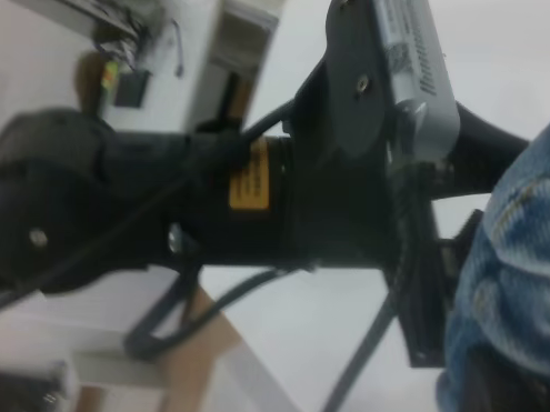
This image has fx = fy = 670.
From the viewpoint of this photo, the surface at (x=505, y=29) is 0.51m away.
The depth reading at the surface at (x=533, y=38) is 0.48m.
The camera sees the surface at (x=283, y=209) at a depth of 0.28m.
